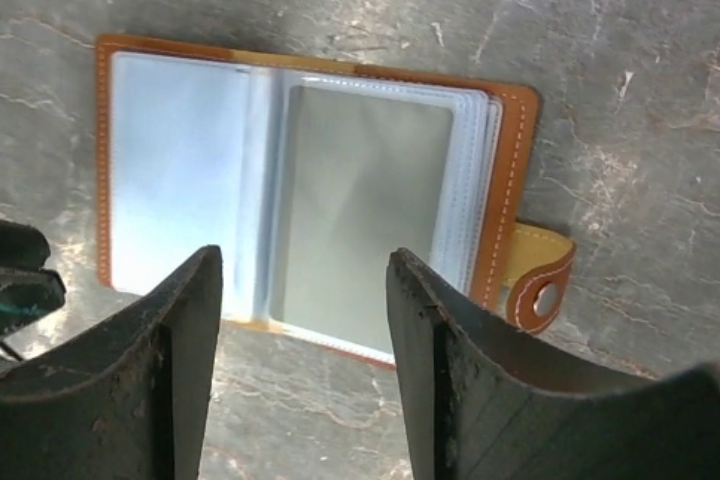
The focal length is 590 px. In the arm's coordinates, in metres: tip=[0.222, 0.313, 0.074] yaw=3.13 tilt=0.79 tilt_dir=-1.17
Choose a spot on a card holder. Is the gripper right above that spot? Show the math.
Card holder: at (304, 164)
Going straight down, the gripper lands at: (359, 220)
Offset right in the image ≈ -0.019 m
Offset up in the image ≈ 0.018 m
Image right, in the arm's axes = (cos(yaw), sin(yaw)) = (cos(3.13), sin(3.13)) = (-1.000, 0.012)
Image up, in the arm's axes = (-sin(yaw), cos(yaw)) = (-0.012, -1.000)
Move = offset right × image right + offset up × image up = -0.019 × (-1.000, 0.012) + 0.018 × (-0.012, -1.000) = (0.019, -0.018) m
Target = tip + move = (0.222, 0.313) + (0.019, -0.018) = (0.241, 0.295) m
Distance to move = √(0.019² + (-0.018)²) = 0.026 m
Lined up (within 0.02 m)? 0.026 ≥ 0.02, so no
